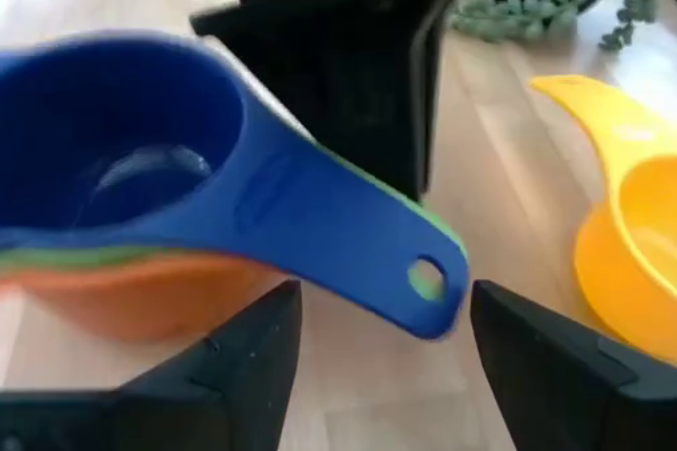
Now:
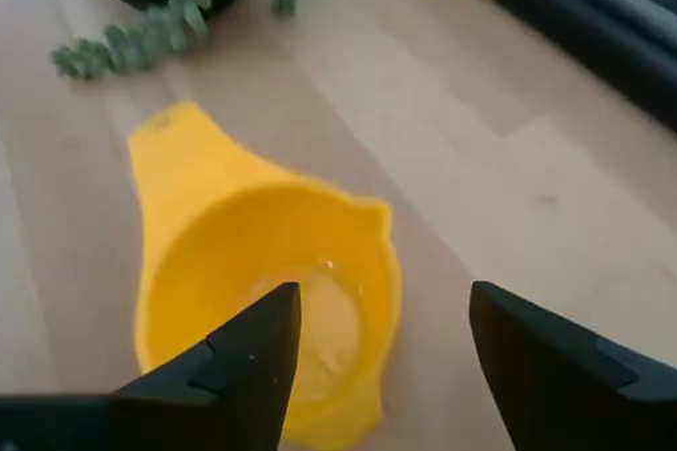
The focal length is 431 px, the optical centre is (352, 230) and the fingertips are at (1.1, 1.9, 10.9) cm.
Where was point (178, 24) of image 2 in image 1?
[544, 18]
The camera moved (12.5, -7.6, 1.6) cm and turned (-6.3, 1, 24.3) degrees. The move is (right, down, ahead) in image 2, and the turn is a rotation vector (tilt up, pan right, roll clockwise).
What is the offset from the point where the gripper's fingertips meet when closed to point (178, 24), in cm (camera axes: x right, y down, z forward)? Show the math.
In image 1: (544, 18)
Lens distortion: small
Without the rotation = (544, 18) rotated by (6.3, -1, -24.3) degrees = (428, -107)
Disparity in x = 428 − 178 = 250 px
Pixels from centre = 428 − 352 = 76 px
Depth = (focal length × move right − pixels from centre × move ahead) / disparity = (431 × 12.5 − 76 × 1.6) / 250 = (5387.5 − 121.6) / 250 = 5265.9 / 250 = 21.1 cm
Right of the camera = (x − centre x) × depth / focal length = (178 − 352) × 21.1 / 431 = -8.5 cm
Down from the camera = (y − centre y) × depth / focal length = (24 − 230) × 21.1 / 431 = -10.1 cm
From the fingertips = (right, down, depth) − fingertips = (-8.5, -10.1, 21.1) − (1.1, 1.9, 10.9) = (-9.6, -12.0, 10.2) cm
Would closing now pinch that exact spot? no
